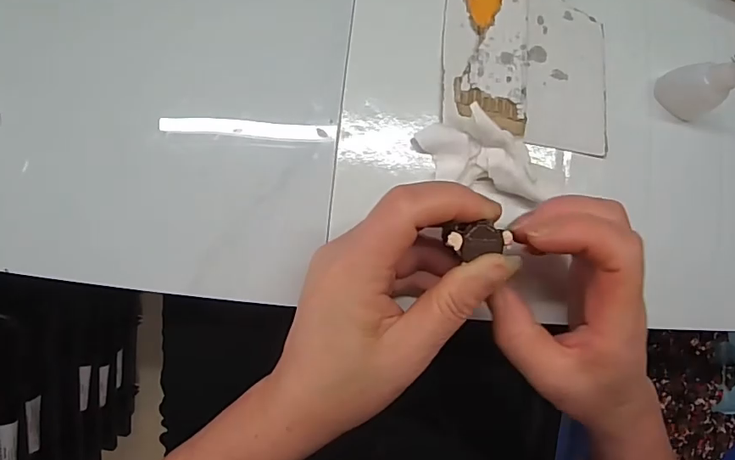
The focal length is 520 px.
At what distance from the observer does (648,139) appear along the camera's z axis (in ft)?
0.98

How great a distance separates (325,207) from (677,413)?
67.8cm

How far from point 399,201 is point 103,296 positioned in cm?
71.9

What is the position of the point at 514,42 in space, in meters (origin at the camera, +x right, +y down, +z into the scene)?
(0.084, -0.109, 0.280)

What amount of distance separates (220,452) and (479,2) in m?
0.29

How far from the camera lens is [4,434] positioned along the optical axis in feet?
1.52

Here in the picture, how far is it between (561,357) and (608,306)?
38 millimetres

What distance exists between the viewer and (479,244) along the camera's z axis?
8.60 inches

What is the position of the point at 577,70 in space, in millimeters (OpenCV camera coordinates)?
(128, -99, 291)

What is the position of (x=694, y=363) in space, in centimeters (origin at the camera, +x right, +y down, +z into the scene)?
(50.0, 19.8, 66.3)

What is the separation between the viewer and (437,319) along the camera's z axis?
0.21 meters

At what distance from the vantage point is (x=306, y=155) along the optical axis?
28.0 centimetres

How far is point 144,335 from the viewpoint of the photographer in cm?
97.8

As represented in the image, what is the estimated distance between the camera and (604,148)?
0.29 metres

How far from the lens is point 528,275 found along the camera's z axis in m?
0.29

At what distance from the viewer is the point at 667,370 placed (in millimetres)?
654

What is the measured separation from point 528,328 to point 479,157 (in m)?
0.10
